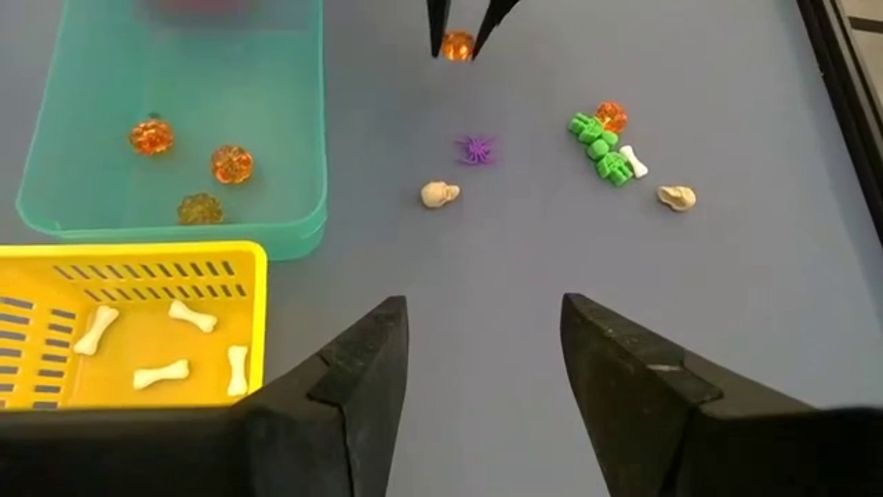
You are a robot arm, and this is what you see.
Question: Would a gripper entering from the left border of the photo reach the white bone at [633, 158] sooner than one entering from the right border?
Answer: No

Question: If a caption for this image read 'the white bone at [633, 158] is on the right, the purple spider at [478, 149] is on the left', would the caption contain an error?
Answer: No

